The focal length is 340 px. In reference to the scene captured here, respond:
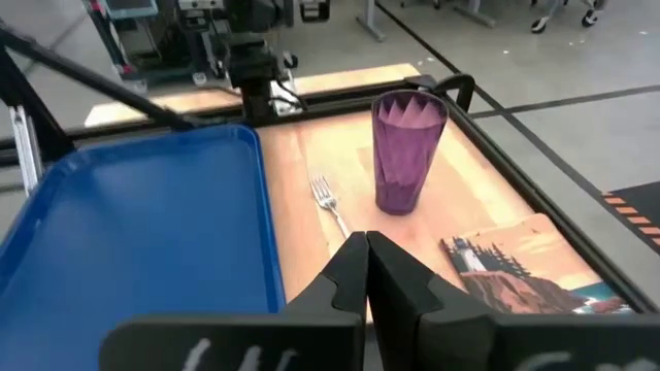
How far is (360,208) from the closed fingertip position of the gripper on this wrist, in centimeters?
37.3

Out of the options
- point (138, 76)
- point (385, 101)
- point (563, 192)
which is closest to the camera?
point (385, 101)

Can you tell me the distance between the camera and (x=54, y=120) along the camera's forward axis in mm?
549

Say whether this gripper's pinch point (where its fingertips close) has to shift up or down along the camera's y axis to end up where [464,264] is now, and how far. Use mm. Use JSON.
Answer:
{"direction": "down", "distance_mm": 76}

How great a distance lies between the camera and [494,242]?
424mm

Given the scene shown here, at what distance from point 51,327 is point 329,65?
2570 millimetres

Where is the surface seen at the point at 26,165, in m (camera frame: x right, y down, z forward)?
(-0.473, -0.034, 0.510)

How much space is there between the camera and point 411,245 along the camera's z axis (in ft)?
1.42

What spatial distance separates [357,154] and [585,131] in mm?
2047

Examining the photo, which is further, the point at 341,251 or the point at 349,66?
the point at 349,66

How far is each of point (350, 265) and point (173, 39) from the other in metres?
2.75

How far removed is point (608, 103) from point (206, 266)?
2.73m

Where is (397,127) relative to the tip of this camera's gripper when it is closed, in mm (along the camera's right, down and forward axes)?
(61, -83, 251)

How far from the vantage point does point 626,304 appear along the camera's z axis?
0.36 m

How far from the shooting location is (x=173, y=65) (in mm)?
2462

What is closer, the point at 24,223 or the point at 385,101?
the point at 385,101

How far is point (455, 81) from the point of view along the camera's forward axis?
0.67 m

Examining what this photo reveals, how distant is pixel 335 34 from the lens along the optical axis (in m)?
3.10

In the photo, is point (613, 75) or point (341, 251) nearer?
point (341, 251)

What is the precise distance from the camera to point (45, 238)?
1.488 feet

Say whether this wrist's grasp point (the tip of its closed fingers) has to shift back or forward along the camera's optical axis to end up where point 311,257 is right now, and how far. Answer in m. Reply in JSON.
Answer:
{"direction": "forward", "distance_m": 0.315}

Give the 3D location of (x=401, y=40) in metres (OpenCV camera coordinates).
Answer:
(0.624, -1.310, 2.961)

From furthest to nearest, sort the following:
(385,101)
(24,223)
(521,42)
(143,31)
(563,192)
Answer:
(521,42) > (143,31) > (563,192) > (24,223) > (385,101)

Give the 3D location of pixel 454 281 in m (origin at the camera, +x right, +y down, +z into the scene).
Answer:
(0.146, 0.113, 0.395)

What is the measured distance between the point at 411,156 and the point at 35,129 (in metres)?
0.59

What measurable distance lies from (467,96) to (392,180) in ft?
1.28

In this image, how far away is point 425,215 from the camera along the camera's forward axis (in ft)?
1.53
